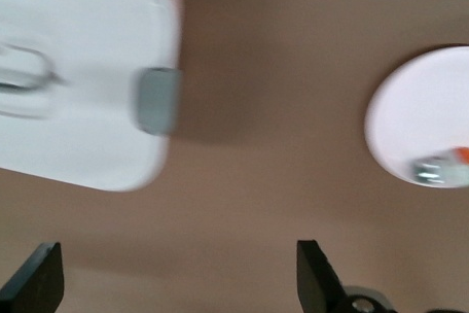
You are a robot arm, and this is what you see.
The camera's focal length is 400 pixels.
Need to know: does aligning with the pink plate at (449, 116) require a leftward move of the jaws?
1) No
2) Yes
1
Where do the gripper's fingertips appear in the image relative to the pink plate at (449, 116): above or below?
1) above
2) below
2
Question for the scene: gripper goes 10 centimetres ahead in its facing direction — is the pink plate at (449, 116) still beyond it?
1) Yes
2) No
1
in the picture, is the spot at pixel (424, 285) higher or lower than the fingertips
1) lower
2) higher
1
